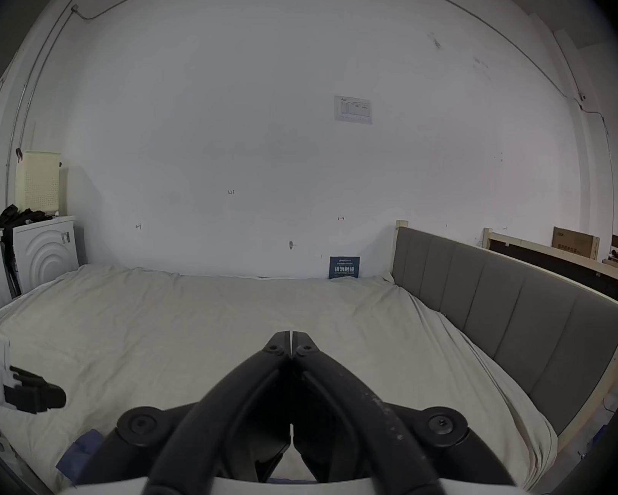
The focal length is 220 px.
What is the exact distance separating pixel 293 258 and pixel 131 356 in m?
0.917

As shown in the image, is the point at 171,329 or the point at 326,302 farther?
the point at 326,302

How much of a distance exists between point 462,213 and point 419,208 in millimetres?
376

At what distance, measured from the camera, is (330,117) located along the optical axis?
1.055 m

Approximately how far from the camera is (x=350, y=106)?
41.23 inches

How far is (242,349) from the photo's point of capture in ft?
1.801

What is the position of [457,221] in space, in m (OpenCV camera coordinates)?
(1.013, -0.169, 1.243)

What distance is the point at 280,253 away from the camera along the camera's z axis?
1.188 metres

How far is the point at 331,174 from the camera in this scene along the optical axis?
112.5cm

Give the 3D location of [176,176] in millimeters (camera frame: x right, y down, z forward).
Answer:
(-760, -410, 1044)

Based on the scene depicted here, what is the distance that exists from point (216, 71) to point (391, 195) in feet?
4.239

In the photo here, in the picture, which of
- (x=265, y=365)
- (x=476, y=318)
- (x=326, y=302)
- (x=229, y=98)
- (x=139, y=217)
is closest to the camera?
(x=265, y=365)

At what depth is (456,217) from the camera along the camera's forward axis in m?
1.239

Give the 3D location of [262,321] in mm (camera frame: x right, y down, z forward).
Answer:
(-159, 255, 707)

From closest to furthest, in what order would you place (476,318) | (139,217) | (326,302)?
(476,318) → (326,302) → (139,217)

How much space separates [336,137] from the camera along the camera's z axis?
3.553 ft

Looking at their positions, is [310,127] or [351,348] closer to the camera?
[351,348]

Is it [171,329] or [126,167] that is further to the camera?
[126,167]

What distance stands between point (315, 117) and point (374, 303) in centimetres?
98.8

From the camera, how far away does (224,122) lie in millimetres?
1008

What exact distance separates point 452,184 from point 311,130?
970 mm

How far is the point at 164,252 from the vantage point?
44.33 inches

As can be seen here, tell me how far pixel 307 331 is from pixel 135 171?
1357mm
